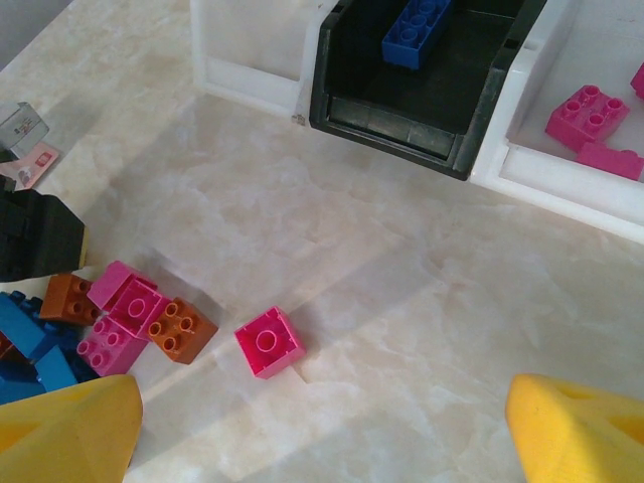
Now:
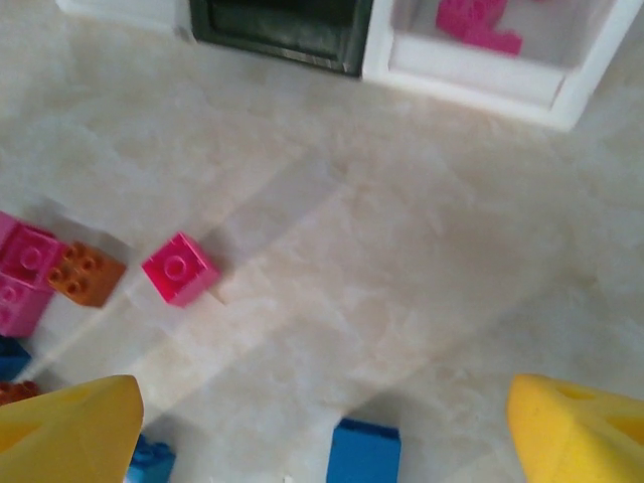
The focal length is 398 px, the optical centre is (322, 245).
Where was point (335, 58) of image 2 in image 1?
[445, 158]
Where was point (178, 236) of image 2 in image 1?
[273, 311]
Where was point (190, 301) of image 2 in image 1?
[274, 374]
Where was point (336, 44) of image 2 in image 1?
[448, 147]
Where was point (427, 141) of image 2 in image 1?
[528, 246]
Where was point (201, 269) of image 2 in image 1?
[291, 346]
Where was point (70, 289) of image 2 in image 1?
[167, 344]
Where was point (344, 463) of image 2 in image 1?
out of view
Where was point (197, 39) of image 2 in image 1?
[312, 124]
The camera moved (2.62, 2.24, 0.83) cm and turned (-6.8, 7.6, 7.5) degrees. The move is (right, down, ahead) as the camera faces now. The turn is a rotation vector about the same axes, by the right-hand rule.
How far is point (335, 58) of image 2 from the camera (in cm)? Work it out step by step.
Match in image 1: (445, 158)
Lens distortion: small
With the camera's turn undone = (445, 158) rotated by (6.8, -7.6, -7.5) degrees = (377, 98)
Shift in x = 377 − 335 = 42 px
Pixels from centre = 377 − 322 = 55 px
Depth = (focal length × move right − pixels from centre × move ahead) ÷ shift = (398 × 2.62 − 55 × 0.83) ÷ 42 = (1042.76 − 45.65) ÷ 42 = 997.11 ÷ 42 = 23.7 cm
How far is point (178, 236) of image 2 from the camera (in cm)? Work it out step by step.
Match in image 1: (273, 311)
Lens distortion: small
With the camera's turn undone = (273, 311) rotated by (6.8, -7.6, -7.5) degrees = (225, 274)
Shift in x = 225 − 178 = 47 px
Pixels from centre = 225 − 322 = -97 px
Depth = (focal length × move right − pixels from centre × move ahead) ÷ shift = (398 × 2.62 − (-97) × 0.83) ÷ 47 = (1042.76 − (-80.51)) ÷ 47 = 1123.27 ÷ 47 = 23.9 cm
